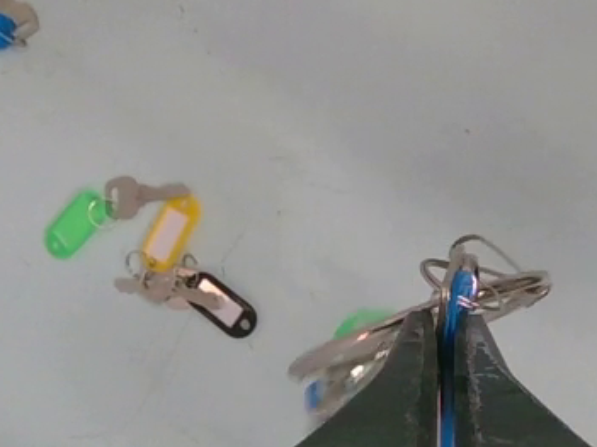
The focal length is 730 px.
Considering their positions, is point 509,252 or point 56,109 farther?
point 56,109

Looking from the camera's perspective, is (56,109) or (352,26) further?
(56,109)

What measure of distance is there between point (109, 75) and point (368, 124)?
0.16 m

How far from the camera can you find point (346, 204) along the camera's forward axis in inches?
16.64

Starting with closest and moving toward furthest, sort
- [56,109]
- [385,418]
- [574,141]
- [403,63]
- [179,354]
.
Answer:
[385,418] → [574,141] → [403,63] → [179,354] → [56,109]

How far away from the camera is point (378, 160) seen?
1.369 feet

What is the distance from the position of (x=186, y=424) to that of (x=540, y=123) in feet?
0.88

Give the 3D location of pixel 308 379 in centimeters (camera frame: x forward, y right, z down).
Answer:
(42.8, 0.7, 9.0)

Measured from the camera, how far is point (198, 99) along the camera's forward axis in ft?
1.49

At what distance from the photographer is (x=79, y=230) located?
471 millimetres

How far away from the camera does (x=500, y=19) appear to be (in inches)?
15.60

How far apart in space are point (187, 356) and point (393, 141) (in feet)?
0.57

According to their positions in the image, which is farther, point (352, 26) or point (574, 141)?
point (352, 26)

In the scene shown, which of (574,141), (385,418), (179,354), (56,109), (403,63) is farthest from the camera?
(56,109)

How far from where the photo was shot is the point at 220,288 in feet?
1.45

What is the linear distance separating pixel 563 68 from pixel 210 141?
20.8 cm

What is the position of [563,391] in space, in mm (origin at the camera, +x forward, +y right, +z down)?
(381, 145, 93)

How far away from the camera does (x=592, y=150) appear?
37.9 centimetres

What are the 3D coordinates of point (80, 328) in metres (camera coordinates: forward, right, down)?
(0.474, -0.126, 0.063)

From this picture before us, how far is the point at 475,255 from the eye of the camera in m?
0.40

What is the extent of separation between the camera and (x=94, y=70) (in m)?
0.47

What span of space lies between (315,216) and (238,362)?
9.6 centimetres

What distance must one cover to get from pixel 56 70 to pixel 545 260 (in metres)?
0.31
